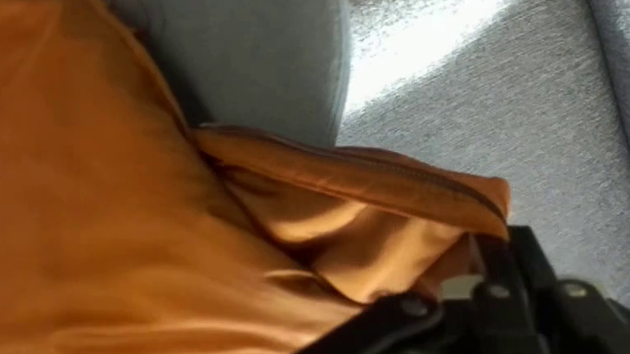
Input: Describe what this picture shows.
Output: A black gripper is at the lower right, touching the corner of an orange fabric item that lies on a grey upholstered surface, with bright light falling on part of it.
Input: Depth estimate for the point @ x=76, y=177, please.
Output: Around 0.292m.
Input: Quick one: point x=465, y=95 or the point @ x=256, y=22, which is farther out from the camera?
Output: Point x=465, y=95.
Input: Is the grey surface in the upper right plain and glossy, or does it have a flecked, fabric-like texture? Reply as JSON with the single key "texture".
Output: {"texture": "flecked, fabric-like"}
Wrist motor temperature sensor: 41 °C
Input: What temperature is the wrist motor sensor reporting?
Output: The wrist motor sensor reports 41 °C.
